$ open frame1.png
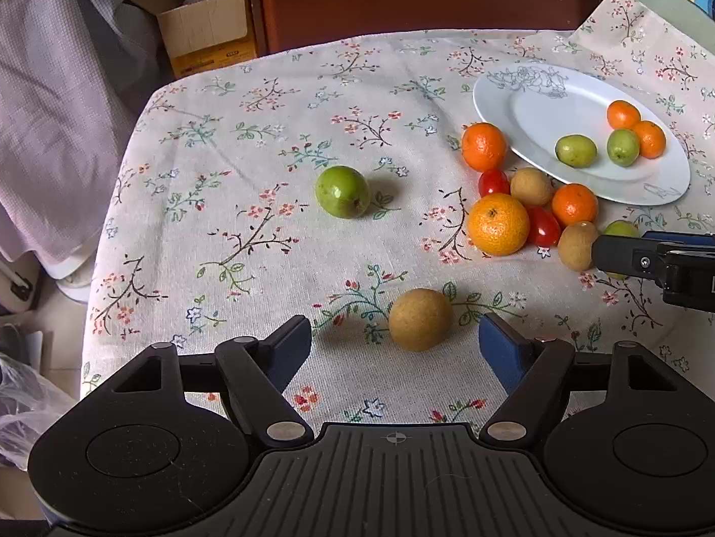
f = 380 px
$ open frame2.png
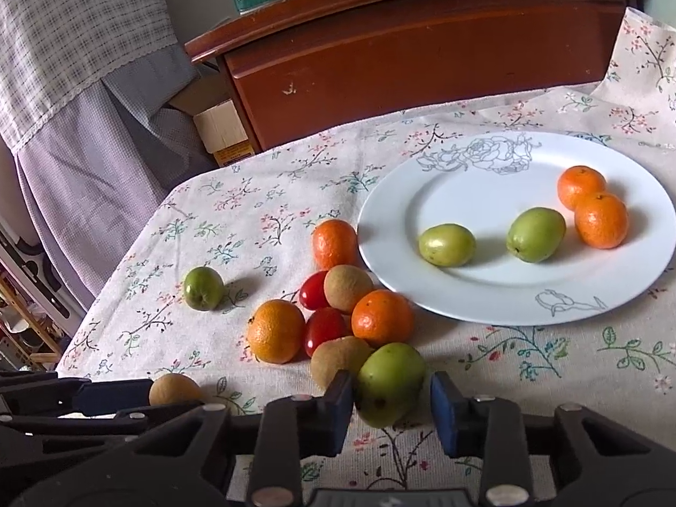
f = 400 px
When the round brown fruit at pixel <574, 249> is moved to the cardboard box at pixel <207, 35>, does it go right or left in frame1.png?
left
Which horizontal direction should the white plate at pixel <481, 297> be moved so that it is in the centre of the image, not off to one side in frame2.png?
left
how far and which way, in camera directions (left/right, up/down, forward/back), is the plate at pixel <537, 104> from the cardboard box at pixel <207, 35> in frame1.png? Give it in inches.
right by 15.3, down by 5.9, back by 3.9
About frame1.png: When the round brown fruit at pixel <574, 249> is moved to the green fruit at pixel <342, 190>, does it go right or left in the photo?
left
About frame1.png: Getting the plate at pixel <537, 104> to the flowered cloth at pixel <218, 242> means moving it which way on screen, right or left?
left
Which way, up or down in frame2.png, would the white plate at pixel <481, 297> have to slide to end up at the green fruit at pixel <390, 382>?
down
